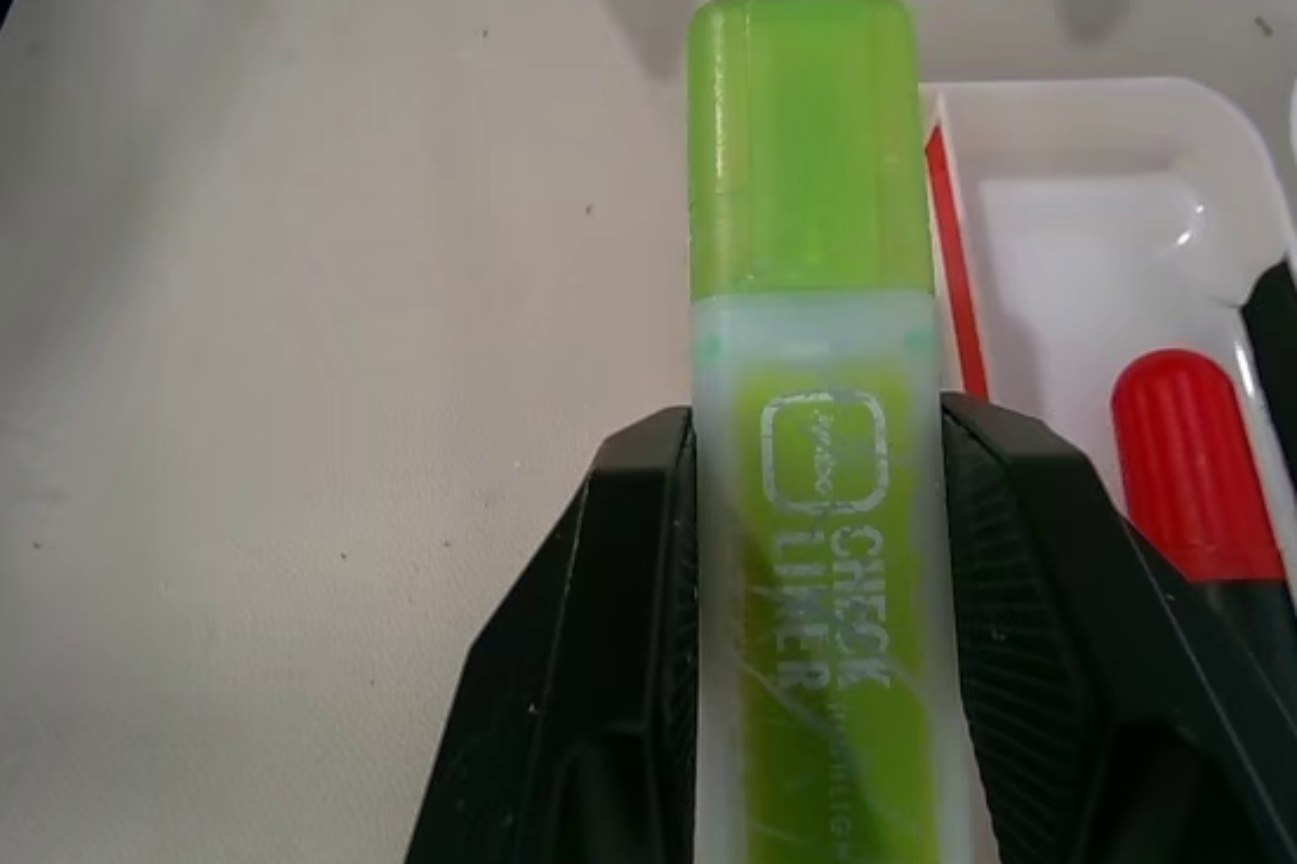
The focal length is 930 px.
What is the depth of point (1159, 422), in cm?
12.5
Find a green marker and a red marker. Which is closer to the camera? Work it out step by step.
Green marker: pixel (834, 745), depth: about 8.1 cm
Red marker: pixel (1194, 502), depth: about 11.9 cm
Depths: 8.1 < 11.9
Closer: green marker
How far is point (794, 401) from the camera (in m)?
0.088
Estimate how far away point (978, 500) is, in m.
0.079
